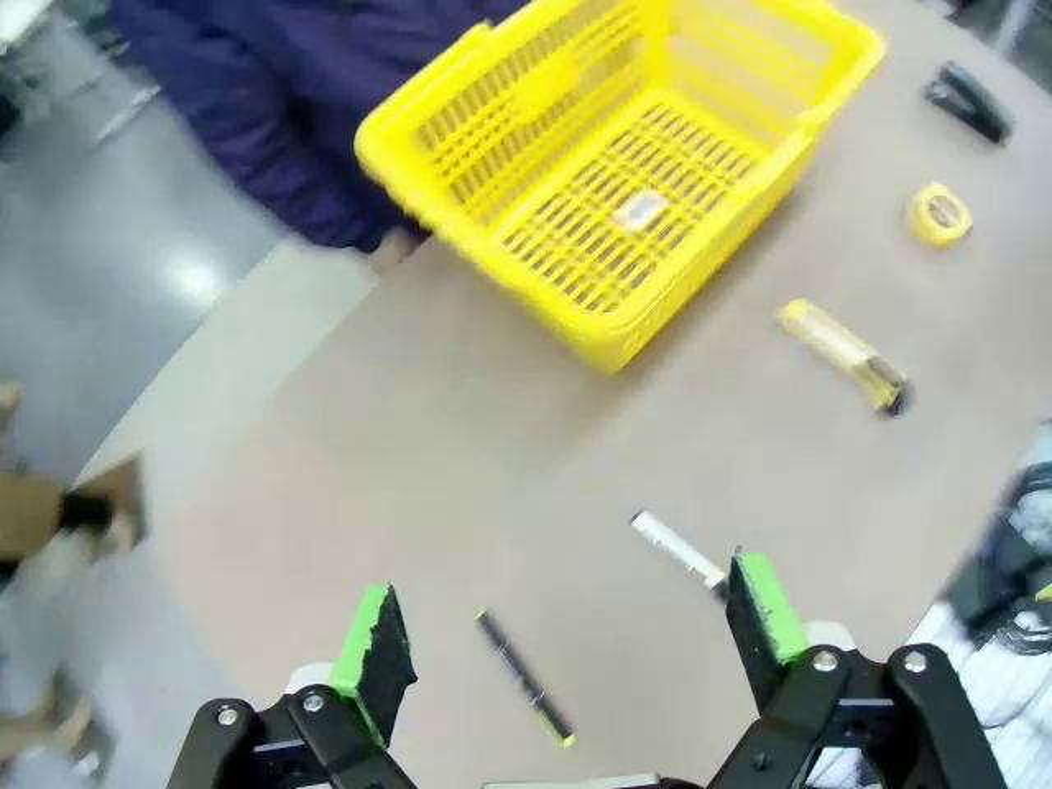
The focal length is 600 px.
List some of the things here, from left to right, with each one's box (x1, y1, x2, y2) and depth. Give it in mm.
- yellow plastic basket: [355, 0, 884, 371]; 576 mm
- black pen: [477, 608, 575, 748]; 444 mm
- white marker: [630, 510, 727, 600]; 473 mm
- yellow tape roll: [909, 182, 973, 248]; 491 mm
- black stapler: [924, 61, 1013, 143]; 495 mm

